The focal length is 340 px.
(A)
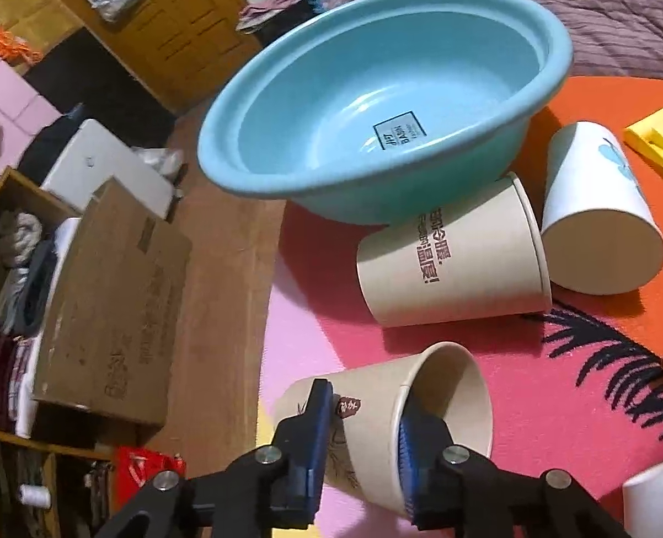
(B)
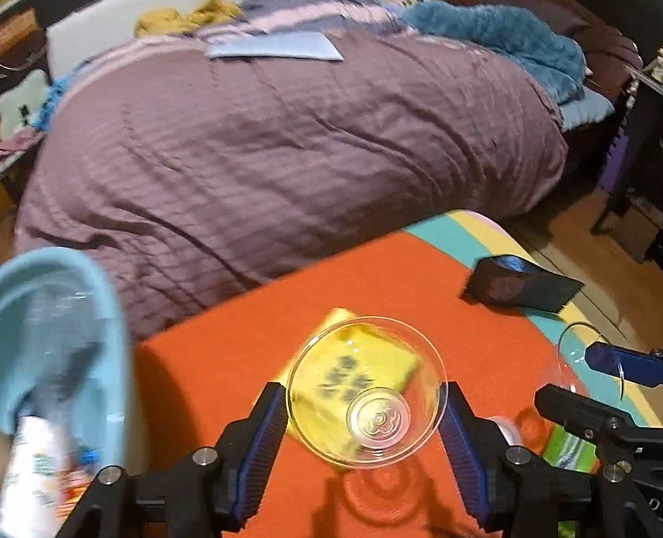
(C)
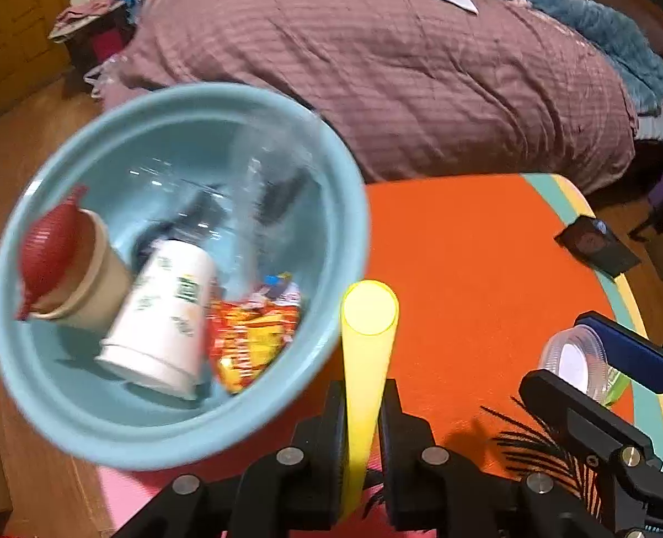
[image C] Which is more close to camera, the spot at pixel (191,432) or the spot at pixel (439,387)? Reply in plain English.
The spot at pixel (191,432) is closer.
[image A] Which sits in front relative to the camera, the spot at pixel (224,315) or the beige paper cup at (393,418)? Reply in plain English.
Going with the beige paper cup at (393,418).
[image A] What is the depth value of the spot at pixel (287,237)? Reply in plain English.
Roughly 28.7 cm from the viewpoint.
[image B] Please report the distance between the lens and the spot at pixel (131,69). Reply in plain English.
The spot at pixel (131,69) sits about 44.3 cm away.
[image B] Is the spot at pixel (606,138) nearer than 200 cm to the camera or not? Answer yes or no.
Yes
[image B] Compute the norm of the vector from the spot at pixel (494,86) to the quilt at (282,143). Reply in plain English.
~52.8 cm
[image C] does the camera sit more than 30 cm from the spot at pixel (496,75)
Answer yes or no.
Yes
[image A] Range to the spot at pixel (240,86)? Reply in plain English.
That's 26.4 cm.
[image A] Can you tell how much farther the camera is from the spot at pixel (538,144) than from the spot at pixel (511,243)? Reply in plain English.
The spot at pixel (538,144) sits 7.4 cm further back.
